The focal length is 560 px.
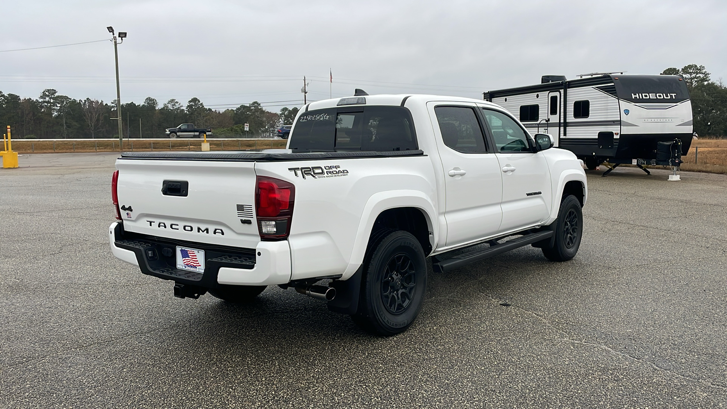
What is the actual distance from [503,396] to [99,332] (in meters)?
3.16

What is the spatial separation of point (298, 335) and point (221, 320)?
0.78 metres

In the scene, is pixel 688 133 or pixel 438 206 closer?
pixel 438 206

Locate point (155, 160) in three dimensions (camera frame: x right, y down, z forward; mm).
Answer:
(-1519, -320, 4055)

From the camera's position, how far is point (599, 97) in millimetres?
16844

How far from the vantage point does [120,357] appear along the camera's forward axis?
394 centimetres

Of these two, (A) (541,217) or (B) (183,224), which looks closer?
(B) (183,224)

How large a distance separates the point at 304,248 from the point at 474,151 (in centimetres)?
235

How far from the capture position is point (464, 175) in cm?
493

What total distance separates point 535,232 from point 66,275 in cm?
530

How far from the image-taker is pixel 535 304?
16.8ft

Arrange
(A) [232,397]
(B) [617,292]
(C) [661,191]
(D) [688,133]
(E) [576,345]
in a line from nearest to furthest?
(A) [232,397], (E) [576,345], (B) [617,292], (C) [661,191], (D) [688,133]

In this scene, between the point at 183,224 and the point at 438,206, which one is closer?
the point at 183,224

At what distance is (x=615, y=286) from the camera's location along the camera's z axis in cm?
570

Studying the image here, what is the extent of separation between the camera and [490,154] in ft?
17.7

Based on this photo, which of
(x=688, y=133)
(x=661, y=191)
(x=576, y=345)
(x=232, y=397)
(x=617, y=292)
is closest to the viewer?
(x=232, y=397)

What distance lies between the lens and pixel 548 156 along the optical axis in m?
6.39

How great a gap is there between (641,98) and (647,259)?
36.4 feet

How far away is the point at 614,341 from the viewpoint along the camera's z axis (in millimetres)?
4191

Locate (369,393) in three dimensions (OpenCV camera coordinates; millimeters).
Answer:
(35, 1153, 3389)

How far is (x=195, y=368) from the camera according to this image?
3.76 m

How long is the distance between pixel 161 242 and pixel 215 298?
137cm

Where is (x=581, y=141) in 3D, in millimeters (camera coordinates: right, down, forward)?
(6948, -2007, 17734)
